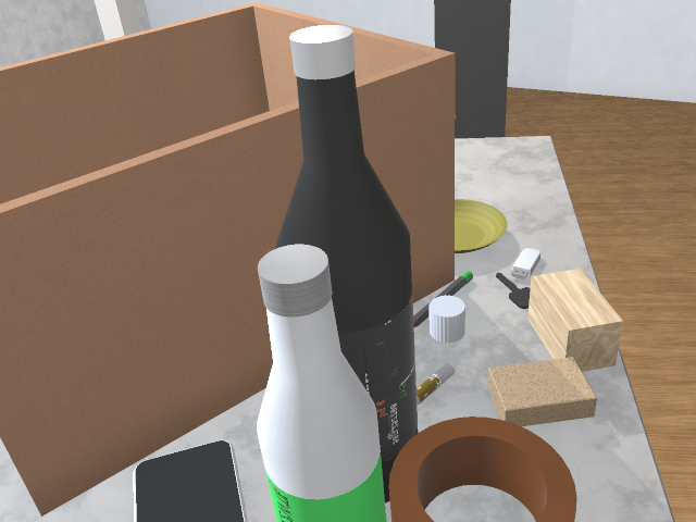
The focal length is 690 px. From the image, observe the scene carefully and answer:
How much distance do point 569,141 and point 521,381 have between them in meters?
2.50

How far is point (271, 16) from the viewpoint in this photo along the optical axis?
0.72m

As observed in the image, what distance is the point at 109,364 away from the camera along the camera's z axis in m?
0.46

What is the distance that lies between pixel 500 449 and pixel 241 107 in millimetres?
498

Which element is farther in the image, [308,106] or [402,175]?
[402,175]

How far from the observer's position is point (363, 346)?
383mm

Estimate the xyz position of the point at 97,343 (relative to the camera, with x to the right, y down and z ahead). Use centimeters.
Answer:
(-16.3, 5.3, 44.7)

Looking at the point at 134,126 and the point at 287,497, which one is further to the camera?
the point at 134,126

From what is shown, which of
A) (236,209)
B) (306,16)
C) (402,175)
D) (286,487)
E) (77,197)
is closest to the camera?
(286,487)

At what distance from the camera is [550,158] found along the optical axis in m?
0.86

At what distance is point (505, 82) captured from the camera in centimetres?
241.4

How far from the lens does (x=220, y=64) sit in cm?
74.0

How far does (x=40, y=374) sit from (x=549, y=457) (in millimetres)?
320

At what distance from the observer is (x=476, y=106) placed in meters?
2.47

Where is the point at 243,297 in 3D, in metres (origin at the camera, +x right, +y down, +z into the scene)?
(-0.078, 0.027, 0.508)

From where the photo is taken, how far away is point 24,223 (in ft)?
1.27

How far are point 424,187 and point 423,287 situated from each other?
0.337 ft

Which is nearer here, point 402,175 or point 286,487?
point 286,487

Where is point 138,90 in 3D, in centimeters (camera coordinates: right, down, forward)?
(-21.2, -17.2, 69.6)

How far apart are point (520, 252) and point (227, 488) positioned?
37.8cm

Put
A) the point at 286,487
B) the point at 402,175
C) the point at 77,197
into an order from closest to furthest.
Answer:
the point at 286,487 → the point at 77,197 → the point at 402,175

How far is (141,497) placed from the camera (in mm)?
470
